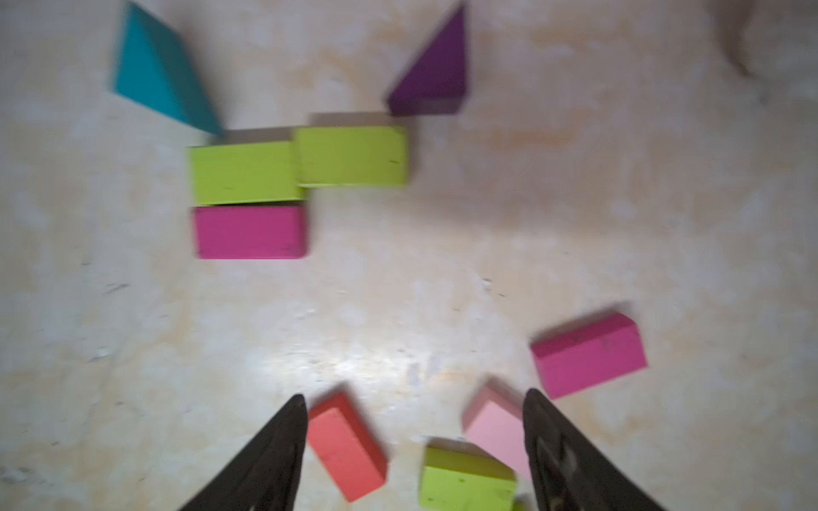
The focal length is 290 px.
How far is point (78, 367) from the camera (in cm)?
19.4
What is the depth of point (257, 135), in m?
0.170
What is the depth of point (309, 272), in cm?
18.2
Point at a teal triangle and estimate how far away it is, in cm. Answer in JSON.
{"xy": [159, 71], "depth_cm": 13.9}
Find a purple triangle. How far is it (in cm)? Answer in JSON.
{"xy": [433, 71], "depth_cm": 13.7}
